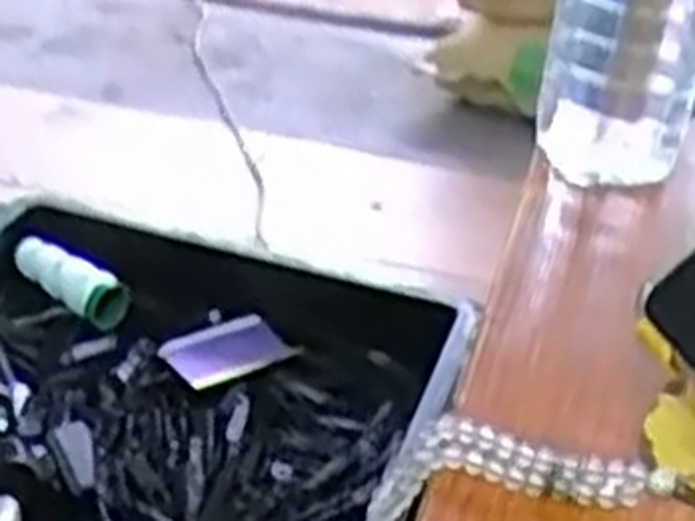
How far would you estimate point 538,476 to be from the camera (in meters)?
0.446

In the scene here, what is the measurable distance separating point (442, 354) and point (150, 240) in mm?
270

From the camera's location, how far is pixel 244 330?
3.602ft

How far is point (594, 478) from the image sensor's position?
0.441 m

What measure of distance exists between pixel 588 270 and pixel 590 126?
2.86 inches

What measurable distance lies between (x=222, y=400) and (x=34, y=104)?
1.092 m

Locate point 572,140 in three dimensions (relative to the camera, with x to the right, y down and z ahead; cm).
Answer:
(10.5, -5.6, 64.8)

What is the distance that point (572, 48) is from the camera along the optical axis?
626 millimetres

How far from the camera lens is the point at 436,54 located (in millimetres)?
2291

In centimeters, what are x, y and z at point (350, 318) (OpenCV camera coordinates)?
(0.2, 4.7, 110.7)

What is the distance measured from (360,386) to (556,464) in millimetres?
613

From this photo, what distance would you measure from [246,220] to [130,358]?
2.605 ft

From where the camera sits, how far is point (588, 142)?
639mm

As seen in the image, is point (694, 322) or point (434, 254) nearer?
point (694, 322)

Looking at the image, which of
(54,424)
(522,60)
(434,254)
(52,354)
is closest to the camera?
(54,424)

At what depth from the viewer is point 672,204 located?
637 millimetres

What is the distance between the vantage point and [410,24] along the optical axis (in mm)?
2535

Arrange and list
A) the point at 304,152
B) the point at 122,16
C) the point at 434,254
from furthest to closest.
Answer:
1. the point at 122,16
2. the point at 304,152
3. the point at 434,254

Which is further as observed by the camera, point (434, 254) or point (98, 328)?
point (434, 254)

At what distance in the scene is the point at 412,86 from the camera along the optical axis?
2.163 metres

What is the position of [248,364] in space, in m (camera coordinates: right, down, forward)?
(-0.078, 0.081, 1.070)

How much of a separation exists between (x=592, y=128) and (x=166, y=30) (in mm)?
1858

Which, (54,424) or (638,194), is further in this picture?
(54,424)
